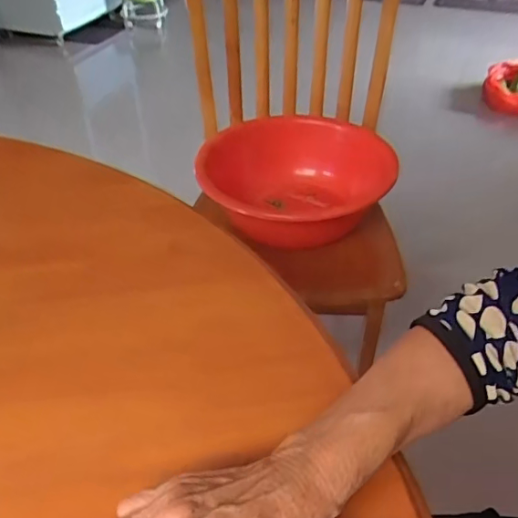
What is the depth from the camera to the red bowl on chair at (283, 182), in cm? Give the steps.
Opposite edges: (195, 173), (399, 173)
Real size across the view ≈ 39.4 cm
Size in the image = 399 - 195 = 204 px
Focal length ≈ 520 px
Depth = focal length * real size / size in the image = 520 * 39.4 / 204 = 100.4 cm
